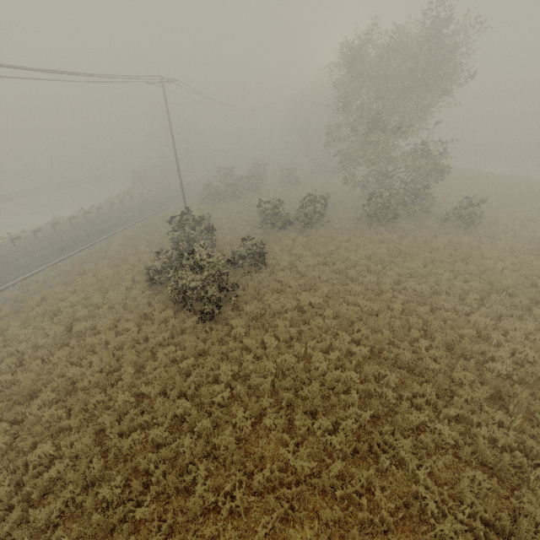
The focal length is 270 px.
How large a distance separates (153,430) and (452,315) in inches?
463

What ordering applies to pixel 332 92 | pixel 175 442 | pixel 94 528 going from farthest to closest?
pixel 332 92 → pixel 175 442 → pixel 94 528

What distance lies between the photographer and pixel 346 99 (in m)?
20.6

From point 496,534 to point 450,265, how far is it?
1282cm

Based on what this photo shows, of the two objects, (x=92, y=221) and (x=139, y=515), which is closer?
(x=139, y=515)

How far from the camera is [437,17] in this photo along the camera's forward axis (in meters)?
16.5

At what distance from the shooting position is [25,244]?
24031 mm

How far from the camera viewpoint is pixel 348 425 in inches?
308

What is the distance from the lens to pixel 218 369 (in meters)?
10.0

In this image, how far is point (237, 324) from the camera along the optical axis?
11.5m

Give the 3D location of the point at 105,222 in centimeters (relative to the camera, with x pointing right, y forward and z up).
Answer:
(-1723, 2834, 500)

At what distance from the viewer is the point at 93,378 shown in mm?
9188

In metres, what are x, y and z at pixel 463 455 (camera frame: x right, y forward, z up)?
(4.82, 6.72, -4.61)

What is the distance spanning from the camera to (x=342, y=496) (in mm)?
6266

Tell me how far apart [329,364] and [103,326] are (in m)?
10.1

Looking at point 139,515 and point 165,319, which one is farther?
point 165,319

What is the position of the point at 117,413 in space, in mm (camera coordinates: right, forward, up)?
(-4715, 8359, -4454)

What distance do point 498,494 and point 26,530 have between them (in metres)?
10.7

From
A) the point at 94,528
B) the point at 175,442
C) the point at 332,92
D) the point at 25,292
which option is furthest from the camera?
the point at 332,92

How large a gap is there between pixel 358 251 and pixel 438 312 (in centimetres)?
687

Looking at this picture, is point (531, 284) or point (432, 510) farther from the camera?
point (531, 284)

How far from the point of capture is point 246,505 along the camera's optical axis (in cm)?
622
